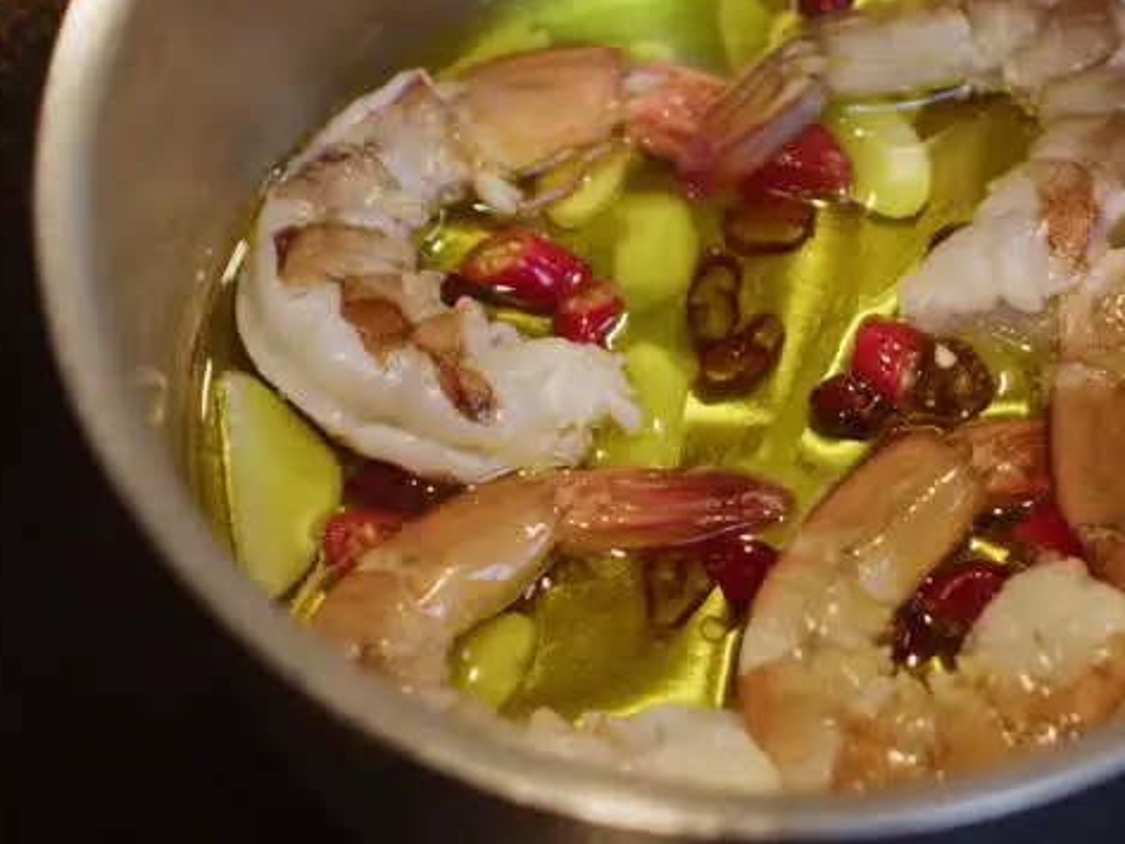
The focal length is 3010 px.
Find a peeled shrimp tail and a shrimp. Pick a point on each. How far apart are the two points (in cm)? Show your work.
Peeled shrimp tail: pixel (517, 550), depth: about 33.1 cm
Shrimp: pixel (1023, 58), depth: about 37.6 cm
Gap across the image: about 8.2 cm
Depth gap = 37.6 - 33.1 = 4.5 cm
Distance = sqrt(gap across the image^2 + depth gap^2) = sqrt(8.2^2 + 4.5^2) = 9.4 cm
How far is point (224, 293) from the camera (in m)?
0.364
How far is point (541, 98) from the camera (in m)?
0.372
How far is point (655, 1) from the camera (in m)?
0.399
